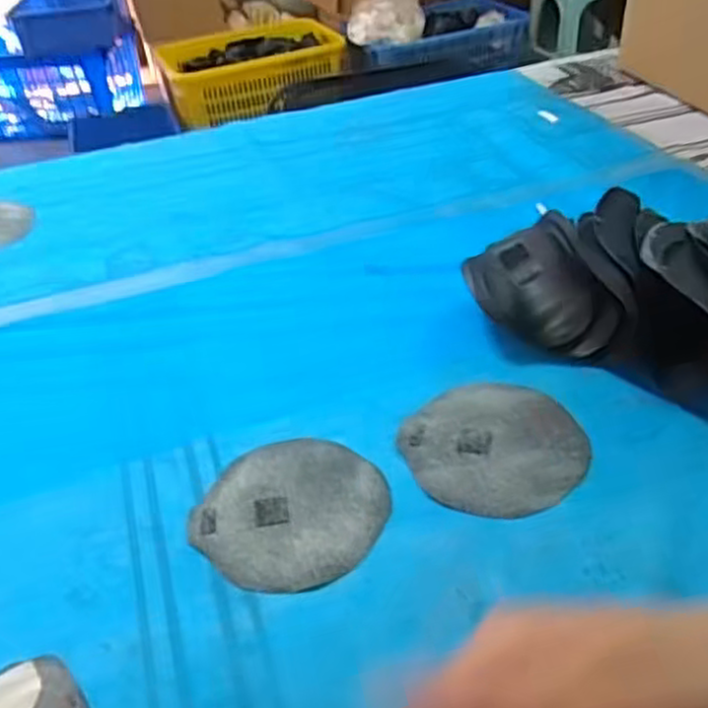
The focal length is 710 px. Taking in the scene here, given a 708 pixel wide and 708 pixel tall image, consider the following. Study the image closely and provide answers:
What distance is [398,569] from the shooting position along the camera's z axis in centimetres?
51.6

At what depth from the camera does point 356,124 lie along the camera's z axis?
1.203 metres

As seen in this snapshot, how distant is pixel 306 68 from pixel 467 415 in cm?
243.5

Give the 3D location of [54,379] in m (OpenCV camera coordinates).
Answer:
(-0.305, 0.026, 0.742)

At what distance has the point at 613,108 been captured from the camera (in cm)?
115.0

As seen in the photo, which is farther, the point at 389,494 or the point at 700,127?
the point at 700,127

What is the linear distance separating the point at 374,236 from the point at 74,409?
400mm

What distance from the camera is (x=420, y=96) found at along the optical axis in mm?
1263

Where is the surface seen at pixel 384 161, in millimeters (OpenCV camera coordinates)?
(47, -293, 1093)

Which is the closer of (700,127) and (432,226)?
(432,226)

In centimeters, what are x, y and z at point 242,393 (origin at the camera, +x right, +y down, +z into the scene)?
(-10.7, 3.9, 69.0)

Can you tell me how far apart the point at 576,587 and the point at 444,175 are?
691mm

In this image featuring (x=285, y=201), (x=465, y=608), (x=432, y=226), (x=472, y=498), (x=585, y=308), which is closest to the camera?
(x=465, y=608)

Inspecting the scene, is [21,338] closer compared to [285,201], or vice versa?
[21,338]

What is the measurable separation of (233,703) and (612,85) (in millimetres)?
1146

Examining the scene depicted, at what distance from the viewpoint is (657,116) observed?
109.2 cm

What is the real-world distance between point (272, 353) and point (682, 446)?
394mm

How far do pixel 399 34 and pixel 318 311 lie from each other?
228.4 cm

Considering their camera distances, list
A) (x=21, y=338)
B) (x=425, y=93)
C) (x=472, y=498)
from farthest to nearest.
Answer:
(x=425, y=93) > (x=21, y=338) > (x=472, y=498)

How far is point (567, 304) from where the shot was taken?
67.4 centimetres

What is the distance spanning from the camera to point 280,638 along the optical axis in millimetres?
486

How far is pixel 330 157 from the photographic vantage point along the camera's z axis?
43.83 inches

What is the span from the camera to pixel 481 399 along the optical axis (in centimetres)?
63.5
